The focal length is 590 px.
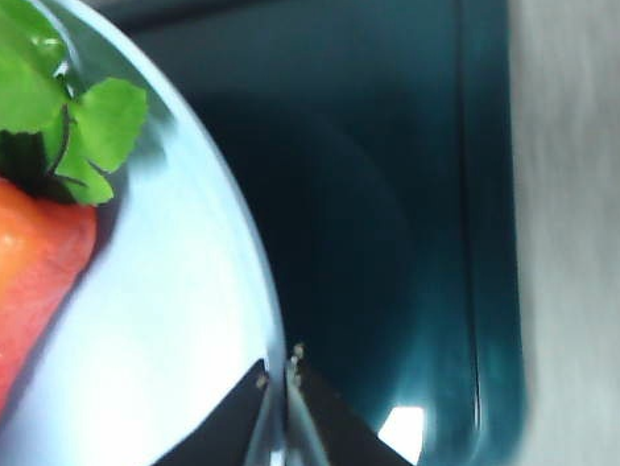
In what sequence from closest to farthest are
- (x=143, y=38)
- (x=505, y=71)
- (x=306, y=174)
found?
(x=505, y=71), (x=306, y=174), (x=143, y=38)

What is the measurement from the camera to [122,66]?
0.473ft

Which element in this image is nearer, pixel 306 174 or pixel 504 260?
pixel 504 260

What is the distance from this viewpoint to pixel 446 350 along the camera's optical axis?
17.7cm

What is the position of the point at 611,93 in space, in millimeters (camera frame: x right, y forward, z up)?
(80, 166, 37)

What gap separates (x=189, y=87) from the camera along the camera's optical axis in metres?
0.20

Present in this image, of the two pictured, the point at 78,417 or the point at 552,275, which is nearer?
the point at 552,275

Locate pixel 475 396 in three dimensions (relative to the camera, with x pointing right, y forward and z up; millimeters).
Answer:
(48, 174, -48)

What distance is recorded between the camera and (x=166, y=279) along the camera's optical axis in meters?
0.17

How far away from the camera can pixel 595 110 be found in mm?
167

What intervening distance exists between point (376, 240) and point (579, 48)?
76 millimetres

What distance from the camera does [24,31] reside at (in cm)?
14.8

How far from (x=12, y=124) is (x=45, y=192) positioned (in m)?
0.03

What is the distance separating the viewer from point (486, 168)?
0.561 ft

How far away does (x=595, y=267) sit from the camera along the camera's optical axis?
0.17m

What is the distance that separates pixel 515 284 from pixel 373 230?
1.70 inches

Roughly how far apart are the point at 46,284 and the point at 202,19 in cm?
10.1

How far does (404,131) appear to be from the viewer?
181 millimetres

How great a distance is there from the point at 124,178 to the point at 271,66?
6.2 cm

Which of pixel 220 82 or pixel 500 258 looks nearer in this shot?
pixel 500 258

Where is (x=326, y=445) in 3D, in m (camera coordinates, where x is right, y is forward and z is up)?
(0.003, 0.090, -0.033)

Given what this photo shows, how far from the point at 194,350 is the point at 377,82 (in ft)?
0.32

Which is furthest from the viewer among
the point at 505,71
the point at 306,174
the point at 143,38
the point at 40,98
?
the point at 143,38
